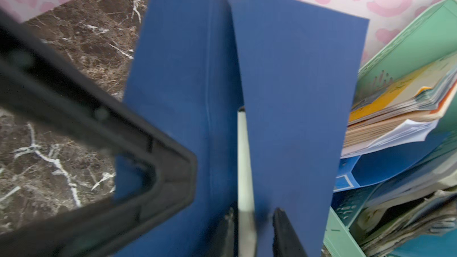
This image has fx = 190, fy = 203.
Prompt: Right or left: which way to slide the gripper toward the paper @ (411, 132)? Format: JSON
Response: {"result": "right"}

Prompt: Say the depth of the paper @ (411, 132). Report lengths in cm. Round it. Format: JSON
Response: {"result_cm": 18}

